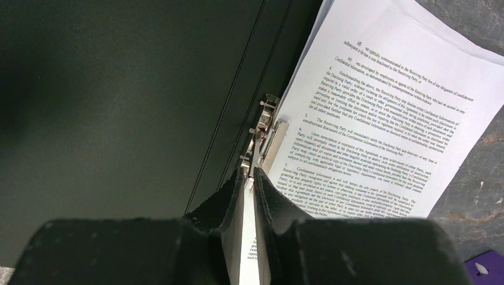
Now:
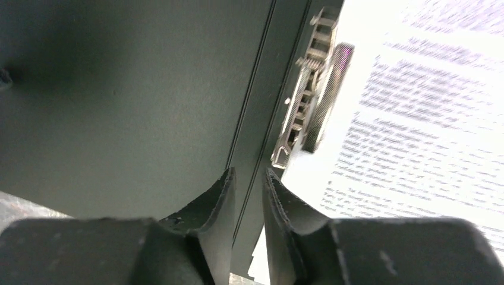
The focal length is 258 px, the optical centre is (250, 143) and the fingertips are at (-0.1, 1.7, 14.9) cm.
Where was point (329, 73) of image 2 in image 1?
[270, 138]
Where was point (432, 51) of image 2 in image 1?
[329, 127]
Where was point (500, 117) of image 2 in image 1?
[362, 165]
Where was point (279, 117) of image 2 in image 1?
[232, 167]
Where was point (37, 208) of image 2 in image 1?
out of view
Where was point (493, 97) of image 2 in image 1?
[358, 154]
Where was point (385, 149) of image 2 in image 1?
[302, 186]
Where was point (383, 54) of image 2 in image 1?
[302, 127]
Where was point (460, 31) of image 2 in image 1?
[343, 117]
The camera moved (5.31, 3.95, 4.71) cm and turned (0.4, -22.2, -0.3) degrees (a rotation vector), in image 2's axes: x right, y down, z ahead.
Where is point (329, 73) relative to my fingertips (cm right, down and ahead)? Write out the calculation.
Same point in image 1: (270, 138)
Lens distortion: small
Corrected for the turn = (270, 138) rotated by (-0.4, 22.2, 0.3) degrees = (379, 140)
Parallax in y = 140 - 73 = 67 px
Pixels from centre = 140 - 143 = -3 px
Depth = (focal length * move down - pixels from centre * move ahead) / parallax = (258 * 3.95 - (-3) * 4.71) / 67 = (1019.1 - (-14.13)) / 67 = 1033.23 / 67 = 15.4 cm
Right of the camera = (x - centre x) * depth / focal length = (329 - 250) * 15.4 / 258 = 4.7 cm
Down from the camera = (y - centre y) * depth / focal length = (73 - 143) * 15.4 / 258 = -4.2 cm
From the fingertips = (right, down, depth) - fingertips = (4.7, -4.2, 15.4) - (-0.1, 1.7, 14.9) = (4.8, -5.9, 0.5) cm
Between the fingers? no
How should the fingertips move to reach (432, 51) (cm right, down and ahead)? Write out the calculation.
Same point in image 1: (329, 127)
Lens distortion: small
Corrected for the turn = (329, 127) rotated by (-0.4, 22.2, 0.3) degrees = (461, 126)
Parallax in y = 126 - 51 = 75 px
Pixels from centre = 126 - 143 = -17 px
Depth = (focal length * move down - pixels from centre * move ahead) / parallax = (258 * 3.95 - (-17) * 4.71) / 75 = (1019.1 - (-80.07)) / 75 = 1099.17 / 75 = 14.7 cm
Right of the camera = (x - centre x) * depth / focal length = (432 - 250) * 14.7 / 258 = 10.4 cm
Down from the camera = (y - centre y) * depth / focal length = (51 - 143) * 14.7 / 258 = -5.2 cm
From the fingertips = (right, down, depth) - fingertips = (10.4, -5.2, 14.7) - (-0.1, 1.7, 14.9) = (10.5, -6.9, -0.2) cm
Between the fingers? no
